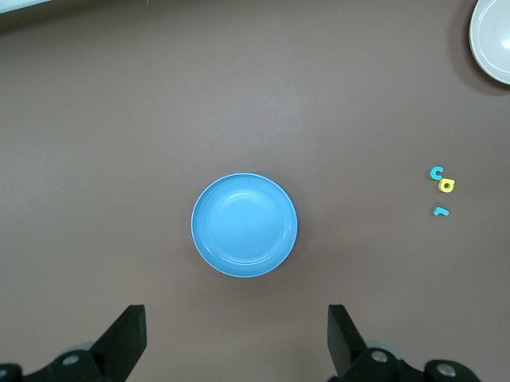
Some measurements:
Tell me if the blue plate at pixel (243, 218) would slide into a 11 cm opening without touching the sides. No
